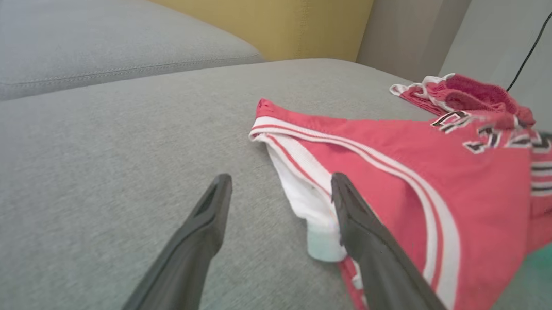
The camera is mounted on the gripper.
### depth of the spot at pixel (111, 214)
around 13.6 centimetres

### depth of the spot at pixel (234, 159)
around 18.6 centimetres

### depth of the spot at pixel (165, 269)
around 6.5 centimetres

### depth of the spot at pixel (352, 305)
around 12.1 centimetres

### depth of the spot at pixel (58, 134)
around 18.8 centimetres

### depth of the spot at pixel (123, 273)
around 11.4 centimetres

